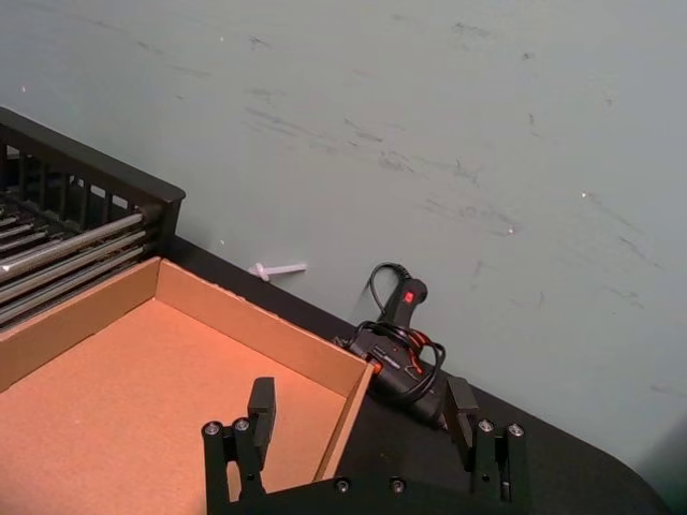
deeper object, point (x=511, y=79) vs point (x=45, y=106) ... Point (x=45, y=106).
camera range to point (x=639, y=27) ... 0.29 meters.
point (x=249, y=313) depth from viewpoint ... 0.34 meters.
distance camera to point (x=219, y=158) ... 0.44 meters.
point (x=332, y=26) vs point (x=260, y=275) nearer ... Point (x=332, y=26).
